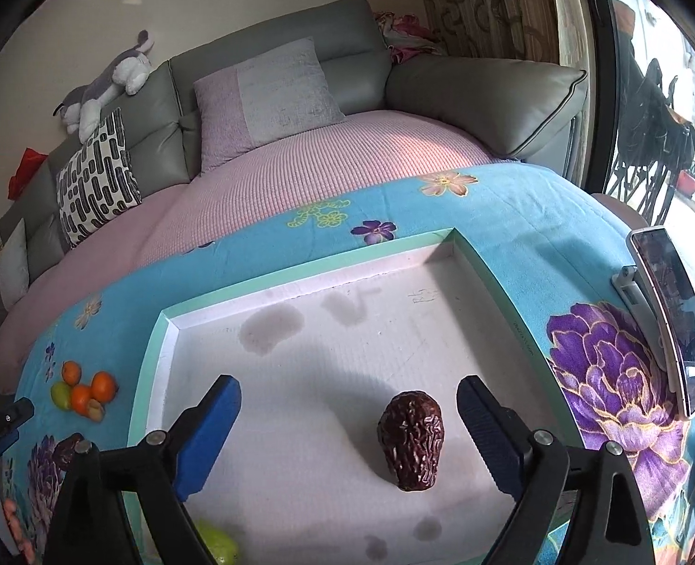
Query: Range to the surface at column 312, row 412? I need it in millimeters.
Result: The depth is 177 mm.
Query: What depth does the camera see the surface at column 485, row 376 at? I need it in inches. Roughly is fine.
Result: Roughly 7 in from the viewpoint.
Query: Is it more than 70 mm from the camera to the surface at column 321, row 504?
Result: yes
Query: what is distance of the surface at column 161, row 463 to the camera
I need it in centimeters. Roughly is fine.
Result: About 5 cm from the camera.
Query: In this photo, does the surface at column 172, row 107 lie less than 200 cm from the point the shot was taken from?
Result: yes
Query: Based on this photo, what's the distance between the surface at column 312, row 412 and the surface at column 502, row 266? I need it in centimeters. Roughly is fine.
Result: Approximately 20 cm.
